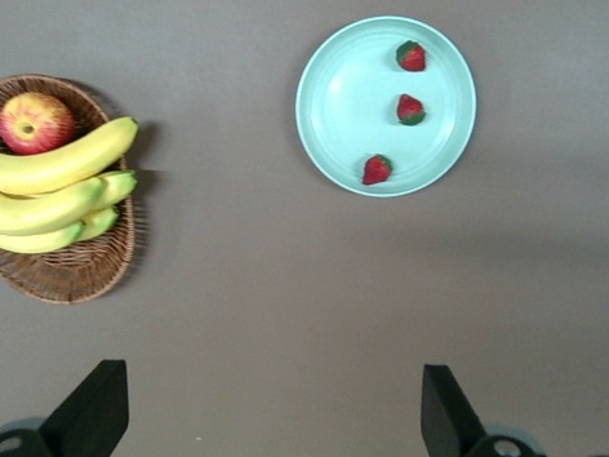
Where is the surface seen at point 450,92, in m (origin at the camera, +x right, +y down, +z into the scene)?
(0.165, -0.154, 0.555)

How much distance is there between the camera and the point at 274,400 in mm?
680

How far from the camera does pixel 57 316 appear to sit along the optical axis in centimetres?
66.7

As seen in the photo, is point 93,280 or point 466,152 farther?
point 93,280

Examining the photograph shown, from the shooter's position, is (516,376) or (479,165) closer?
(479,165)

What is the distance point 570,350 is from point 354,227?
1.050ft

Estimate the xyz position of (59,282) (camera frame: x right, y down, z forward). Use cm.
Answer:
(-30.7, 6.7, 63.1)

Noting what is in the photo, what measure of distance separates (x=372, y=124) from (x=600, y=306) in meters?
0.365

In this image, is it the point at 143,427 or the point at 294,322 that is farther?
the point at 143,427

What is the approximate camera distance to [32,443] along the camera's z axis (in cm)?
10.9

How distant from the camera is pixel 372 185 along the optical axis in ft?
1.909

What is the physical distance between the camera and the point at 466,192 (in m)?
0.594

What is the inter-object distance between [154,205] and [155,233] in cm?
3.5

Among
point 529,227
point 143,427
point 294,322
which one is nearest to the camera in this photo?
point 529,227

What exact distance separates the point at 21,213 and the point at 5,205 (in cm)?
2.0

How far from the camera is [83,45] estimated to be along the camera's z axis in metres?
0.572

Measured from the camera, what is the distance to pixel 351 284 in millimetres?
631

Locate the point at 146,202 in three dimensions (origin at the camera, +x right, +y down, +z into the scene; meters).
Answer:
(-0.195, -0.033, 0.618)

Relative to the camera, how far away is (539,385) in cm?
65.2

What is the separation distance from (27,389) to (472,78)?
709 mm

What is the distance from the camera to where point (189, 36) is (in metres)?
0.563

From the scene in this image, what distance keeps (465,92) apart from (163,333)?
0.479m

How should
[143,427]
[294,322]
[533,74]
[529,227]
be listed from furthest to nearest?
1. [143,427]
2. [294,322]
3. [529,227]
4. [533,74]
